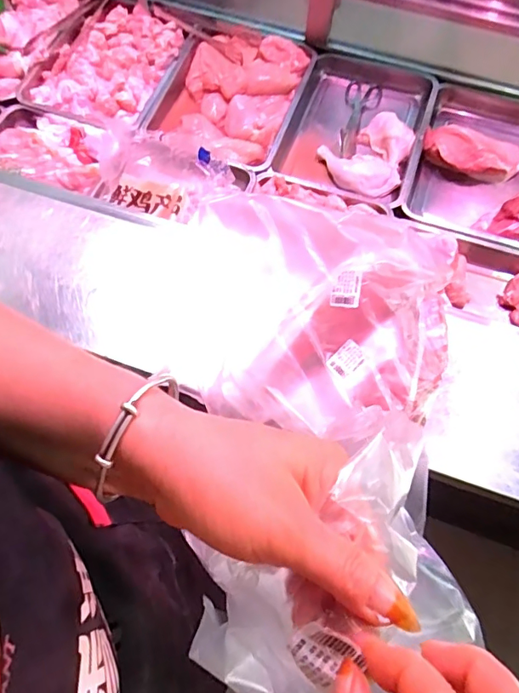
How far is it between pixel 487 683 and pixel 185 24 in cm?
129.7

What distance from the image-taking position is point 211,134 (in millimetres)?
1026

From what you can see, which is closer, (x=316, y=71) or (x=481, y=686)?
(x=481, y=686)

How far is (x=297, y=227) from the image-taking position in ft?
1.803

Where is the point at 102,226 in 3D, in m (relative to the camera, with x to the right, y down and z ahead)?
(-0.205, -0.157, 0.635)

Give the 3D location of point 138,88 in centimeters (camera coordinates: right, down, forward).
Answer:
(-26.3, -55.9, 105.1)

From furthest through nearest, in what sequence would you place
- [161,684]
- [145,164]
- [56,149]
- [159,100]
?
[159,100], [56,149], [145,164], [161,684]

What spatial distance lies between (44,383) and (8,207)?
50.4cm

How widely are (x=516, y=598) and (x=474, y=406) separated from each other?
0.917m

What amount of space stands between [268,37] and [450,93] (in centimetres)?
42.5

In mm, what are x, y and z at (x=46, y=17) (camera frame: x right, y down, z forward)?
(-481, -742, 1096)

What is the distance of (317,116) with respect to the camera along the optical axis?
1078 millimetres

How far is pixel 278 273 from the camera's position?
596 millimetres

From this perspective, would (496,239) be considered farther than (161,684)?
Yes

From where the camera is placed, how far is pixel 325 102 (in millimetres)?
1095

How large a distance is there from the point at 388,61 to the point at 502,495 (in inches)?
39.48

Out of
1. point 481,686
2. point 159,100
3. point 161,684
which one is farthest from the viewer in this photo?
point 159,100

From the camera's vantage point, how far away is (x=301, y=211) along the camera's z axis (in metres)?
0.533

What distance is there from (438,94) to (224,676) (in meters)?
1.149

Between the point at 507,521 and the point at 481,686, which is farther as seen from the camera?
the point at 507,521

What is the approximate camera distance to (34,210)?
0.643 meters

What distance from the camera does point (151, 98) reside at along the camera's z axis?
41.07 inches

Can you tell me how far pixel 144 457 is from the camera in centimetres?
21.2
